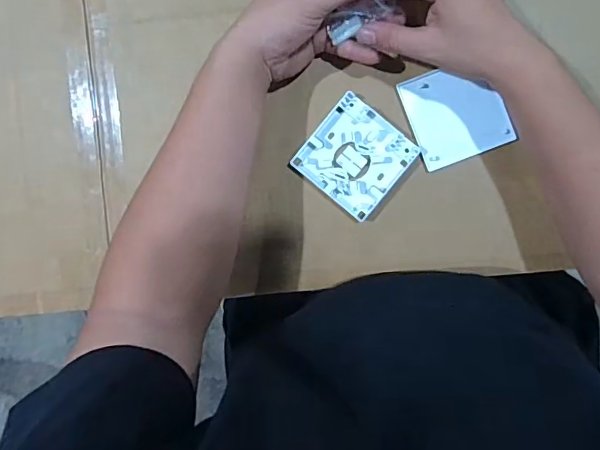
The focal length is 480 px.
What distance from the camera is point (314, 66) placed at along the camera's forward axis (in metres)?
0.431

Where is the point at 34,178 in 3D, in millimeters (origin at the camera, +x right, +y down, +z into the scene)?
(-252, -50, 493)

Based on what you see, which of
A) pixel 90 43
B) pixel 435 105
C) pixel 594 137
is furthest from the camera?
pixel 90 43

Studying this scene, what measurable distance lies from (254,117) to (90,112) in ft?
0.602

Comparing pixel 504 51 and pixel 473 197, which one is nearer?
pixel 504 51

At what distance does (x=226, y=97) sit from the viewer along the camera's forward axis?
374 millimetres

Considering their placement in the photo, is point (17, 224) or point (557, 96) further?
point (17, 224)

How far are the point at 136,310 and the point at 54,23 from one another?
11.99 inches

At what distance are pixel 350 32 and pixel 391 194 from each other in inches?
5.89

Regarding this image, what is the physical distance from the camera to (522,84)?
0.327 metres

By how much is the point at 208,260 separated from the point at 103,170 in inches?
6.67

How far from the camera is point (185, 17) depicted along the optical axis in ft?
1.460

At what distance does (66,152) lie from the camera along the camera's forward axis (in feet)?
1.576

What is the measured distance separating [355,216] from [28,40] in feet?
1.167

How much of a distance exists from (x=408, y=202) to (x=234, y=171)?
0.162 meters

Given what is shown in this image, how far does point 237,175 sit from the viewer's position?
0.394 m

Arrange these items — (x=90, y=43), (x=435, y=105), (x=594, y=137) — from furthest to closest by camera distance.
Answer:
(x=90, y=43)
(x=435, y=105)
(x=594, y=137)

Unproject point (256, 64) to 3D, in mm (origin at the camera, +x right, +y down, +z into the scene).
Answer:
(-34, -130, 376)

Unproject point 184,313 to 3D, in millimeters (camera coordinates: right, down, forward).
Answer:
(-81, 60, 372)

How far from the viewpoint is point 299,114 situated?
1.447 ft

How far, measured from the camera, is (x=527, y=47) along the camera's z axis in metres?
0.314

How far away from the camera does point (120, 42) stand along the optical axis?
46.0 centimetres

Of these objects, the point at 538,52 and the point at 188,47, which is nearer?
the point at 538,52
